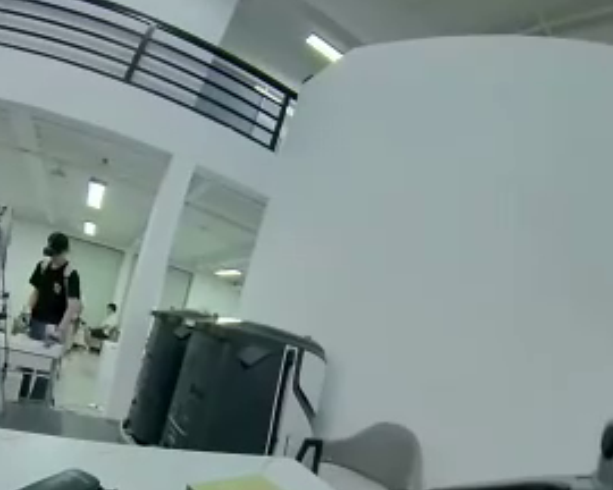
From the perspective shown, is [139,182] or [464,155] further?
[139,182]

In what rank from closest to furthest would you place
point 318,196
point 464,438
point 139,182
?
point 464,438 → point 318,196 → point 139,182

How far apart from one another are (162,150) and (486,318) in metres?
2.710

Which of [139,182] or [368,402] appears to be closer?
[368,402]

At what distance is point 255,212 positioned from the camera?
12.856 ft

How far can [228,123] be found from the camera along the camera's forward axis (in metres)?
3.454

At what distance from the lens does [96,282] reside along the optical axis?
5.319 metres

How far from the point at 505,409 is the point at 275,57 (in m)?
5.172

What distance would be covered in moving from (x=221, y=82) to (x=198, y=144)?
2.856ft

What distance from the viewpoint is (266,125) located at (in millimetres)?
3725

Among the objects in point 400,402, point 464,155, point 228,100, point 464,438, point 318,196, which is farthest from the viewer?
point 228,100

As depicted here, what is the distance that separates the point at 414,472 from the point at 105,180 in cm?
445.9

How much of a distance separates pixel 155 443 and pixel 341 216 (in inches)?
75.27

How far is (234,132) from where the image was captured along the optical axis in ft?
10.936

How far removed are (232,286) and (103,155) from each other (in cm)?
282.2

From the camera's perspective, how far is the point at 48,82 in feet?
8.033

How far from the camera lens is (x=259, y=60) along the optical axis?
4.918m

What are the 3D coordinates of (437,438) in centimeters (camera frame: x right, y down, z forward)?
(57.7, 75.6, 124.8)

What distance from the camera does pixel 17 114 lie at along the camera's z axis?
251.5 cm

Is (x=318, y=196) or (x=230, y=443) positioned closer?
(x=230, y=443)

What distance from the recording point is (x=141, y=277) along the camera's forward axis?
261.8 centimetres

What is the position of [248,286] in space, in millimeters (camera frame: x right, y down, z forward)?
(-505, 357, 3022)

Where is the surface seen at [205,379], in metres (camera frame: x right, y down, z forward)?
(-0.433, 0.567, 1.352)
